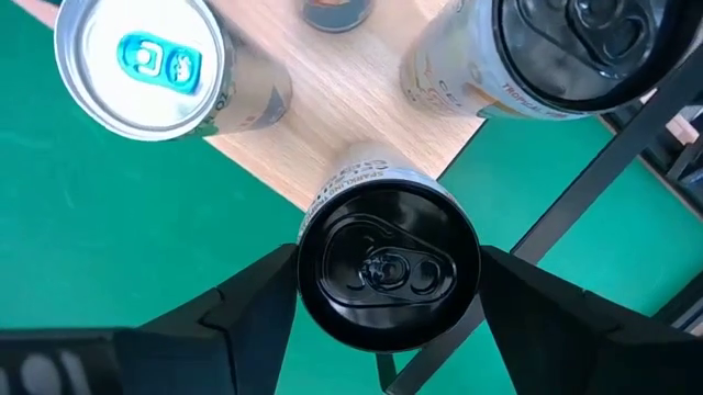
The estimated distance from the silver can at 167,76 to the blue-lidded can at 333,15 is 13.8 centimeters.
The black lid at 389,264 has a width of 5.0 centimeters.
Of the blue-lidded can at 333,15 and the silver can at 167,76, the one sitting further away is the blue-lidded can.
